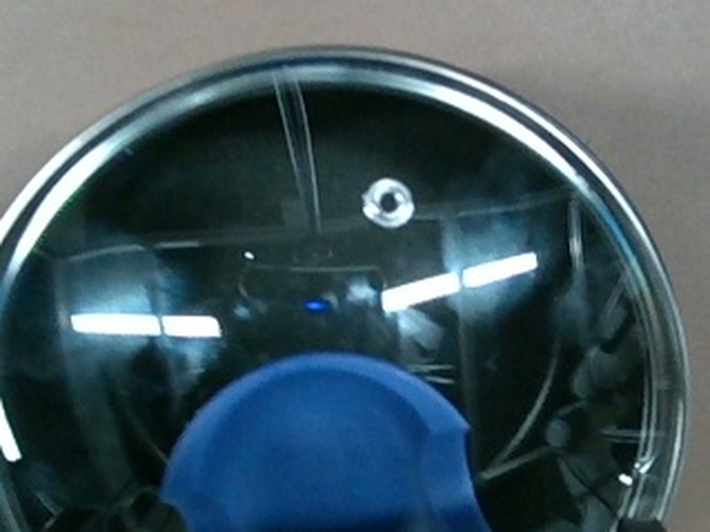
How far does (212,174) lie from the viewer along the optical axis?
19.7 cm

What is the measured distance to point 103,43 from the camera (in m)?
0.272

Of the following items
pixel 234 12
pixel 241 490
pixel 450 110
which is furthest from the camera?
pixel 234 12

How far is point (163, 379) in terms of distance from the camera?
0.686 feet

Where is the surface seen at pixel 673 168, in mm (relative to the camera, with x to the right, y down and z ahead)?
(106, -33, 280)

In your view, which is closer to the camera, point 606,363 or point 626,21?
point 606,363

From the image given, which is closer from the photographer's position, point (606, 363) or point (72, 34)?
point (606, 363)

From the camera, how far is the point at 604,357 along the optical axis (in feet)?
0.649

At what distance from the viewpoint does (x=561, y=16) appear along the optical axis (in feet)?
0.889

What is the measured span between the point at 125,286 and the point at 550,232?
98mm

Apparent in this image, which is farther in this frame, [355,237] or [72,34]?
[72,34]

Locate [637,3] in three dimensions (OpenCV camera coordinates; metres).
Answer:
(0.091, -0.085, 0.270)

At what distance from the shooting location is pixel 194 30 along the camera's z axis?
0.271 metres

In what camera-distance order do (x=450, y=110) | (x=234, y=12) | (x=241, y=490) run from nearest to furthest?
(x=241, y=490), (x=450, y=110), (x=234, y=12)

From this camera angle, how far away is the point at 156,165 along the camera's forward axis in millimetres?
195

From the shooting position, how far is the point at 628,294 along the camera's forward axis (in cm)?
19.3

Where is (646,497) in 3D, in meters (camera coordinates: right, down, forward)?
(0.070, 0.055, 0.203)

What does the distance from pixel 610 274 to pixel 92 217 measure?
0.386 feet

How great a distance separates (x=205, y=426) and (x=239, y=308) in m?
0.053

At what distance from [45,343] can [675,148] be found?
0.201 meters

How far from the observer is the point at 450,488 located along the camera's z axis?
0.509 ft

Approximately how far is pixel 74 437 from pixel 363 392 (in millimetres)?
92

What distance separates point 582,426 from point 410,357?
0.145 ft
